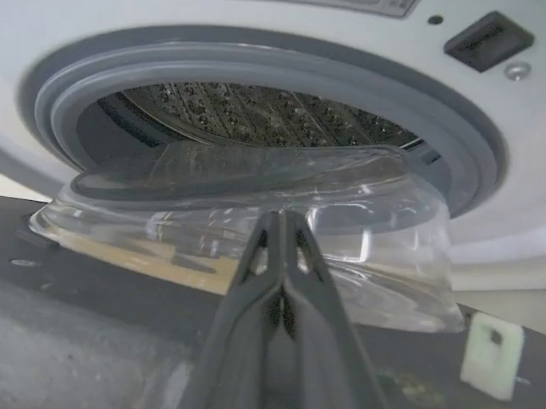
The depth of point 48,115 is 23.1 centimeters.
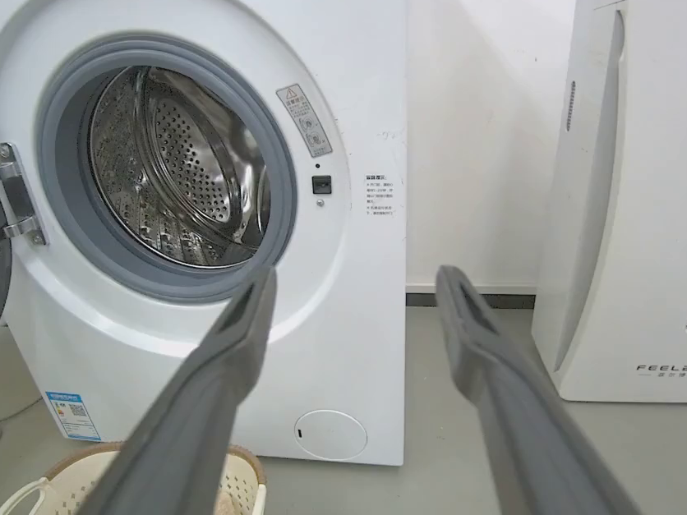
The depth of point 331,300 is 52.0 centimeters.
